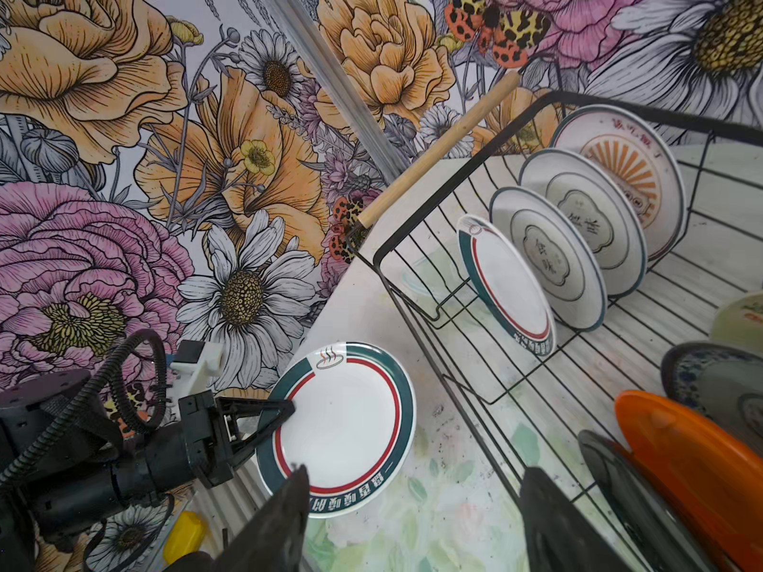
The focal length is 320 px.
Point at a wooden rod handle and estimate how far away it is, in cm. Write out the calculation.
Location: (499, 92)
Edge pixels: (361, 223), (518, 74)
Apparent size = √((518 - 361)² + (223 - 74)²) = 216 px
Real size ≈ 25.0 cm
Depth = focal length · real size / apparent size = 320 · 25.0 / 216 = 37.0 cm
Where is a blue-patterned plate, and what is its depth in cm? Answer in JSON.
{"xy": [731, 386], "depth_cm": 23.7}
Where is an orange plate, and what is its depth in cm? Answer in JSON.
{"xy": [744, 505], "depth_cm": 20.7}
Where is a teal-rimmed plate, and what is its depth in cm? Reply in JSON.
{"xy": [346, 434], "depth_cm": 37.0}
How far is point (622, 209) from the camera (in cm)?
28.7
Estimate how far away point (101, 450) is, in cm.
28.0
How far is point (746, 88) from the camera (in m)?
0.37
